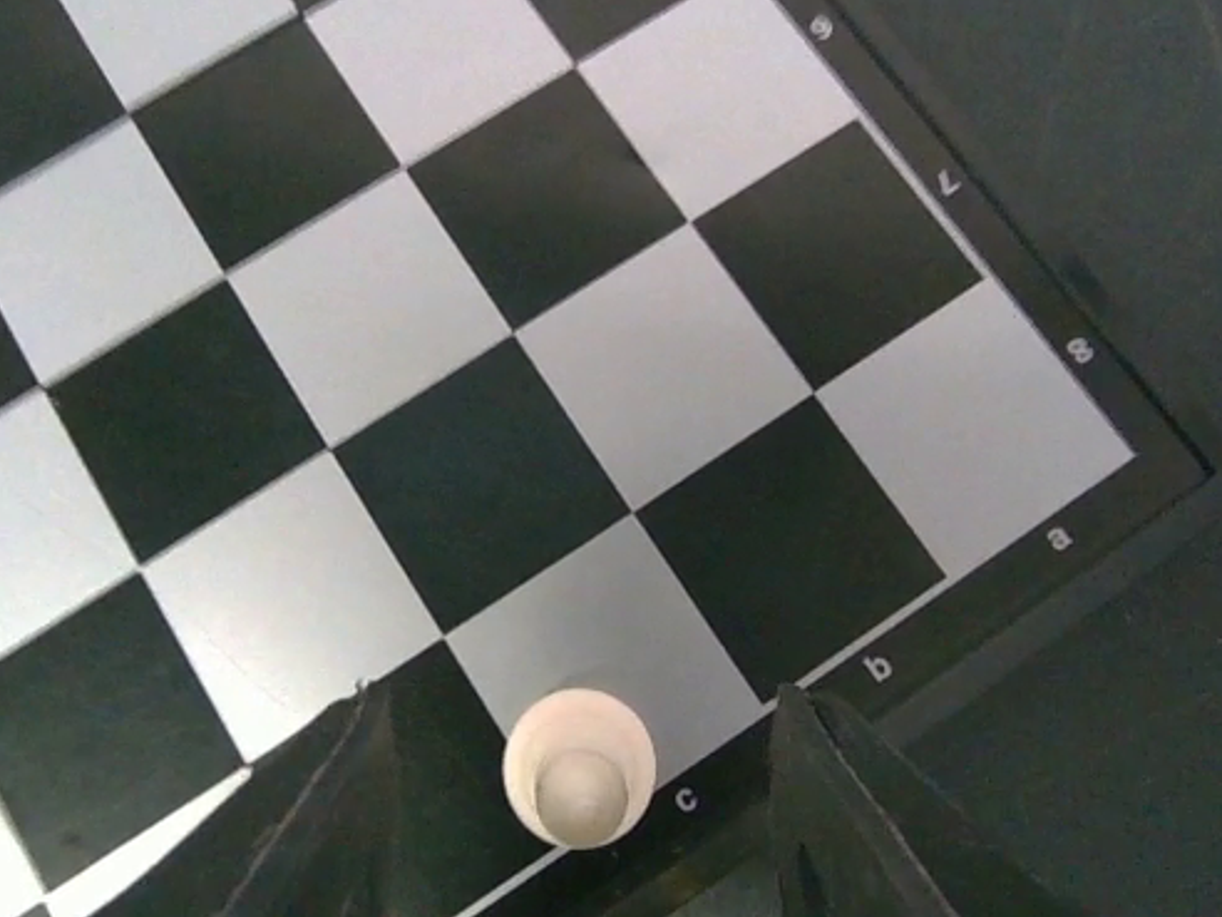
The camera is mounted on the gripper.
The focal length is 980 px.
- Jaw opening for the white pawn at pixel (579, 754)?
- 2.0 cm
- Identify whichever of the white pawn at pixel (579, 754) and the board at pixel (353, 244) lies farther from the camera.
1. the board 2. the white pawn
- 1. the board
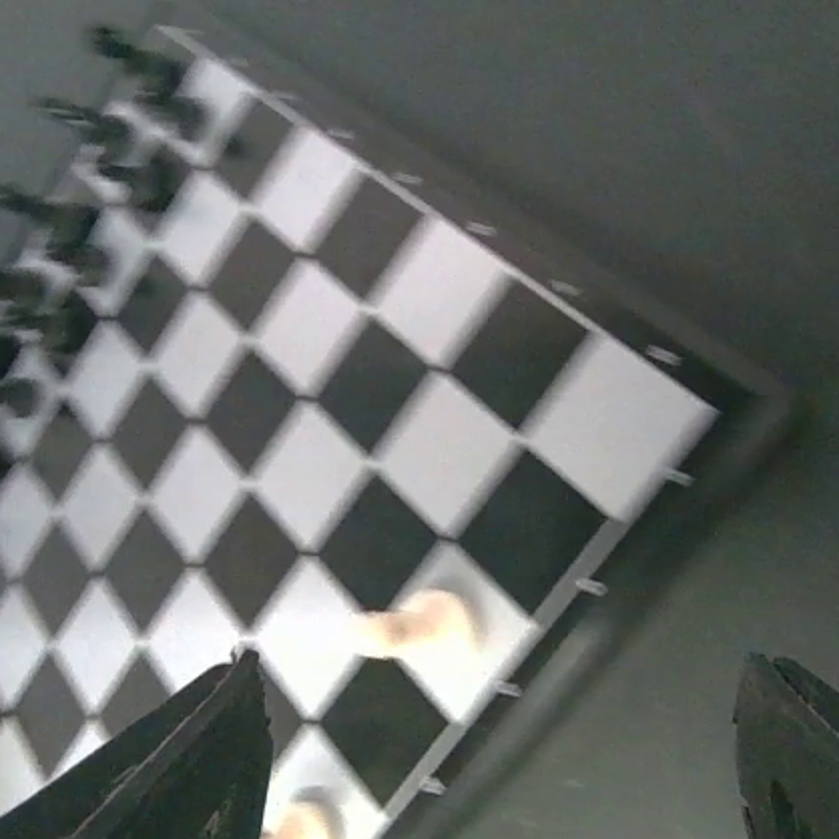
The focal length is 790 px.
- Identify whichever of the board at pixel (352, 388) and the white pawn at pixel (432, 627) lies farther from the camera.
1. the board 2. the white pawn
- 1. the board
